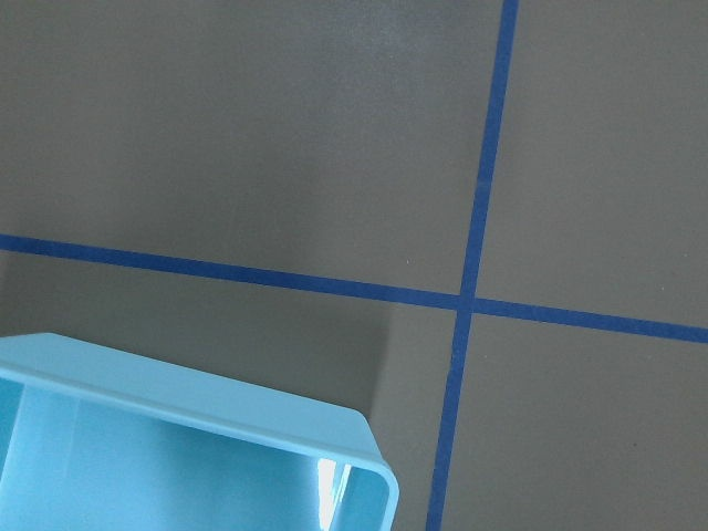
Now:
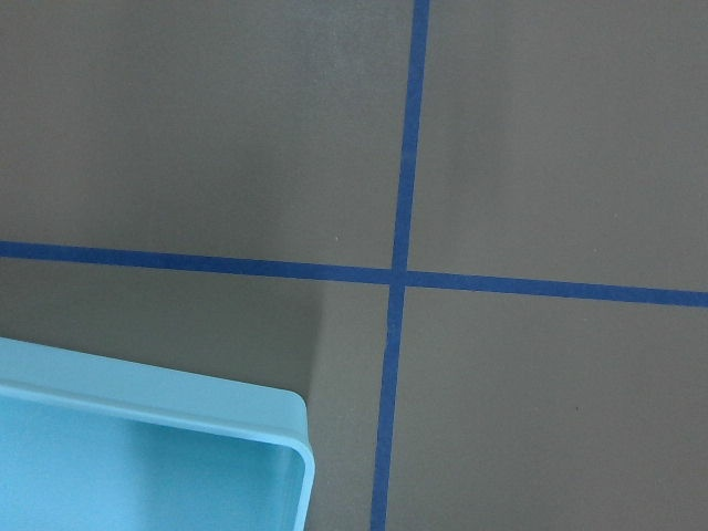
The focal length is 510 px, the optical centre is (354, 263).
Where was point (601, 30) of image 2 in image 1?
[681, 71]
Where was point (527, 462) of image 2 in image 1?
[582, 495]
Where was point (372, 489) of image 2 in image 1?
[427, 512]
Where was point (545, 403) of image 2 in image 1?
[604, 437]
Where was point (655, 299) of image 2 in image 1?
out of view
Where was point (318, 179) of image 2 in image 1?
[393, 202]
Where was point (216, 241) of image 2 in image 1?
[289, 258]
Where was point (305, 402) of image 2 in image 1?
[368, 421]
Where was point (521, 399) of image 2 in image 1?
[580, 432]
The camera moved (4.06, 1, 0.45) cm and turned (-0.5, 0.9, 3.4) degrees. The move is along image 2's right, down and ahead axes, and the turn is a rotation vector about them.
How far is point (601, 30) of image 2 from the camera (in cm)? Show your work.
Match in image 1: (681, 71)
Lens distortion: small
Corrected for the turn = (681, 71) rotated by (0.5, -0.9, -3.4) degrees = (659, 49)
Shift in x = 659 - 601 = 58 px
Pixels from centre = 659 - 354 = 305 px
Depth = (focal length · move right - pixels from centre · move ahead) / shift = (510 · 4.06 - 305 · 0.45) / 58 = (2070.6 - 137.25) / 58 = 1933.35 / 58 = 33.3 cm
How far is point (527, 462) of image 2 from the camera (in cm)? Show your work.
Match in image 1: (582, 495)
Lens distortion: small
Corrected for the turn = (582, 495) rotated by (0.5, -0.9, -3.4) degrees = (585, 475)
Shift in x = 585 - 527 = 58 px
Pixels from centre = 585 - 354 = 231 px
Depth = (focal length · move right - pixels from centre · move ahead) / shift = (510 · 4.06 - 231 · 0.45) / 58 = (2070.6 - 103.95) / 58 = 1966.65 / 58 = 33.9 cm
